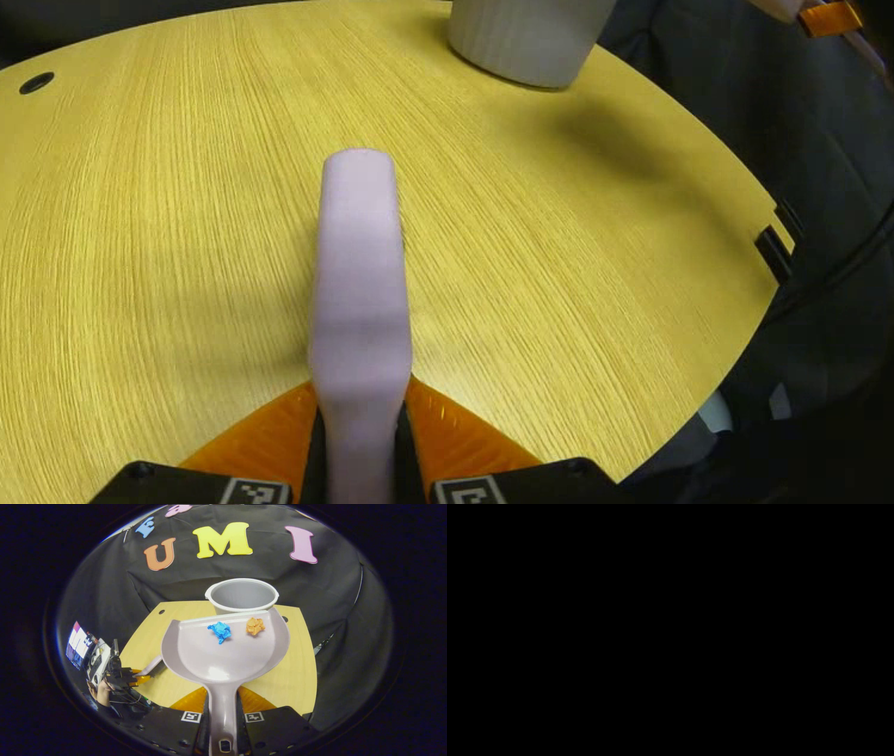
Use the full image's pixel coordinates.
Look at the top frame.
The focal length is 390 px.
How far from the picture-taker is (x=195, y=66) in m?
0.279

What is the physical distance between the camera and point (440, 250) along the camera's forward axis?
0.230 m

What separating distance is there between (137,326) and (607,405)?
26.9 cm

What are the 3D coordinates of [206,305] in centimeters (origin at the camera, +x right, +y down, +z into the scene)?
(-12.3, 3.5, 16.9)

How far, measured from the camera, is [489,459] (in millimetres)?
95

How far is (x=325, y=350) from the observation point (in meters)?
0.115

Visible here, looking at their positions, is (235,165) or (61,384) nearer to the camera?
(61,384)

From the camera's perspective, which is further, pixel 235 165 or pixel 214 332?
pixel 235 165

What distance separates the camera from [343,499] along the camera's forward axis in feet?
0.324

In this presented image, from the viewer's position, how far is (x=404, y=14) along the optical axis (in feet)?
1.458

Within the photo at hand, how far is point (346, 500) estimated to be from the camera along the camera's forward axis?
9.9cm

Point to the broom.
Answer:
(359, 290)

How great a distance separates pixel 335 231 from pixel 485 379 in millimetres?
120

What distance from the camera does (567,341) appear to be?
21.6 cm

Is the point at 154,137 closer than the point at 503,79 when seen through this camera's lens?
Yes

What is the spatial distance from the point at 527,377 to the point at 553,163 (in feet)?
0.656

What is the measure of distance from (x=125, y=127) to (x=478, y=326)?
322mm

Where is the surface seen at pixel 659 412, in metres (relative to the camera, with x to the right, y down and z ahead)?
(0.146, 0.119, 0.203)
